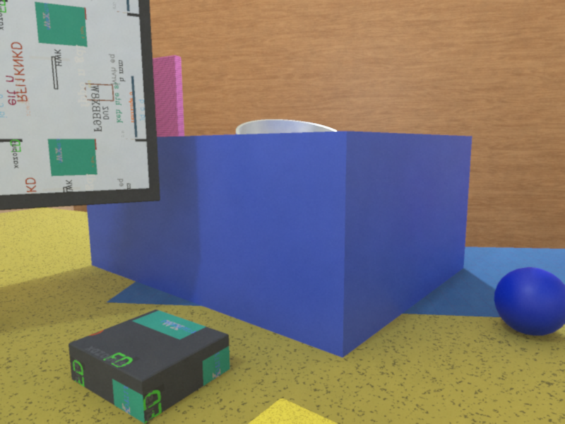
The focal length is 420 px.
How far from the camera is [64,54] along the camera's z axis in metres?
0.32

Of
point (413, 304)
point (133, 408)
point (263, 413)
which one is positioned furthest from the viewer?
point (413, 304)

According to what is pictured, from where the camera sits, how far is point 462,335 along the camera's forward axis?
354mm

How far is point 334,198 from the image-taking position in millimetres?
304

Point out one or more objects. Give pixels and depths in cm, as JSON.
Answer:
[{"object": "ball", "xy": [531, 301], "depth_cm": 33.0}, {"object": "box", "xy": [149, 362], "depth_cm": 25.9}]

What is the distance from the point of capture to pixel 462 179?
506 millimetres

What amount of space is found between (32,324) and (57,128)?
185 mm

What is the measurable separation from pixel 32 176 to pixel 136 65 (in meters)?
0.12

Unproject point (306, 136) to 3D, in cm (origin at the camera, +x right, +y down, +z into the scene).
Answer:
(1.8, -5.7, 31.3)

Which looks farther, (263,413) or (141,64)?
(141,64)

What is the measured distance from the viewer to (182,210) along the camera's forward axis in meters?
0.42

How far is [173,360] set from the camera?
0.854 ft

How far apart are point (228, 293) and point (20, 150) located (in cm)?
20.9

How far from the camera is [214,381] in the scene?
0.943ft

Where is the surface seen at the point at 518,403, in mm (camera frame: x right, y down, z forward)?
(148, 120, 260)

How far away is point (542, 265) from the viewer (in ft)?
1.82

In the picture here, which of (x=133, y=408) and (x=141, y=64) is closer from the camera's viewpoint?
(x=133, y=408)

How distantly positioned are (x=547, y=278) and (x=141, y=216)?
1.320 ft
